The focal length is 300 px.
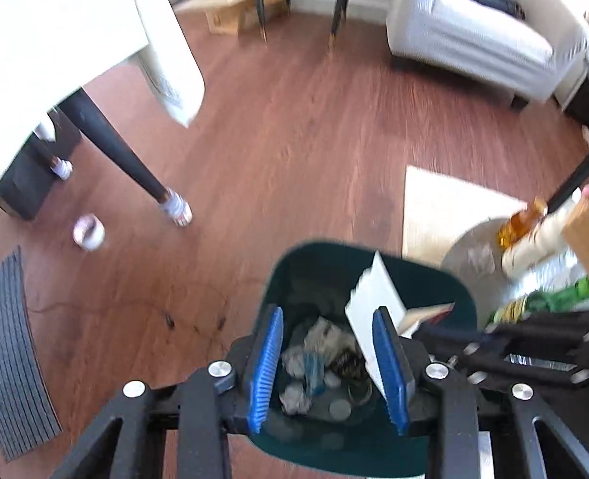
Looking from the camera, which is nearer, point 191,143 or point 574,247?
point 574,247

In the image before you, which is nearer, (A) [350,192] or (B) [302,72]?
(A) [350,192]

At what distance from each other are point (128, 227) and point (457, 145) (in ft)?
3.077

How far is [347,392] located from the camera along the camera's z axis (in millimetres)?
469

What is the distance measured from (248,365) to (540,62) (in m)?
1.201

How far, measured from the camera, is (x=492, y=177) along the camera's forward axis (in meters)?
0.710

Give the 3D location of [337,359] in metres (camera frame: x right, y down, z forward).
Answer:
(0.070, 0.206, 0.477)

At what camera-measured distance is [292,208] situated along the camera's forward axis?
0.662 metres

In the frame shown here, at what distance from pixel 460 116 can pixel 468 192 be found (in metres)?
0.356

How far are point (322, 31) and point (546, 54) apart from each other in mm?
977

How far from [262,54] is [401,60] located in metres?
0.566

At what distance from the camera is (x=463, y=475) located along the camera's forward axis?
3.7 centimetres

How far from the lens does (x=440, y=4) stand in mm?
620

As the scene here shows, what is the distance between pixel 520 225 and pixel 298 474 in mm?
592

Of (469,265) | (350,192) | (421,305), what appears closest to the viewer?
(421,305)

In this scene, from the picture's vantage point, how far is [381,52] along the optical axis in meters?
1.033

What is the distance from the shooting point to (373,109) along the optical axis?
0.833m

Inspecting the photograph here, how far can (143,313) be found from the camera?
547 millimetres

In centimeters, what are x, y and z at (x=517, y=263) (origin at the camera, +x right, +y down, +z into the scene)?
(37.6, 4.2, 39.6)

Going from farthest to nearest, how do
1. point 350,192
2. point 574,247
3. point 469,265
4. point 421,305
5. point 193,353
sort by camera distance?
1. point 350,192
2. point 193,353
3. point 469,265
4. point 421,305
5. point 574,247

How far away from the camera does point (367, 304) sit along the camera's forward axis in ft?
0.704

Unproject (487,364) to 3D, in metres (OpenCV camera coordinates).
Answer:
(0.086, 0.058, 0.106)

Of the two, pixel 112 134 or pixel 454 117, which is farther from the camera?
pixel 454 117
